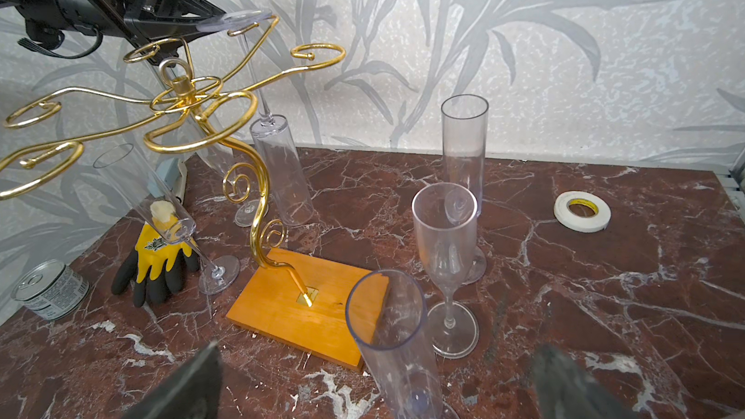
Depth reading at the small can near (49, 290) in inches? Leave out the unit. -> 19.9
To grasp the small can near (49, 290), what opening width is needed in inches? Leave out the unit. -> 3.7
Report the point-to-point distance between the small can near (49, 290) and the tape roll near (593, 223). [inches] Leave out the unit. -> 33.9
